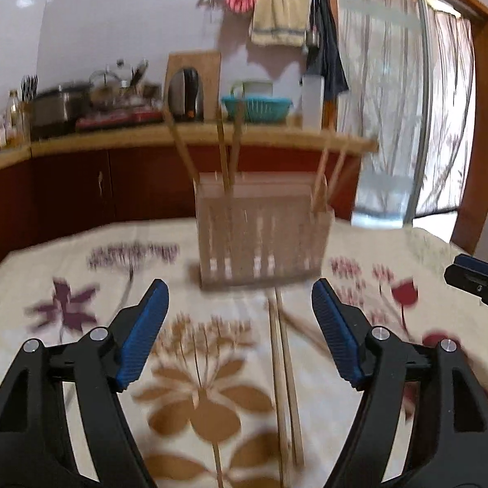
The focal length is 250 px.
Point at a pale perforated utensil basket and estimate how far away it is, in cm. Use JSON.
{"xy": [260, 233], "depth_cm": 30.1}
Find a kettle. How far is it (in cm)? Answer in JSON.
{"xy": [185, 87], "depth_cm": 81.3}
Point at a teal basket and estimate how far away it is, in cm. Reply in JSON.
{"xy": [260, 109], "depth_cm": 86.2}
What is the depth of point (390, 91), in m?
1.214
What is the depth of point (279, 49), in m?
0.977
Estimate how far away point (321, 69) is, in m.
0.915
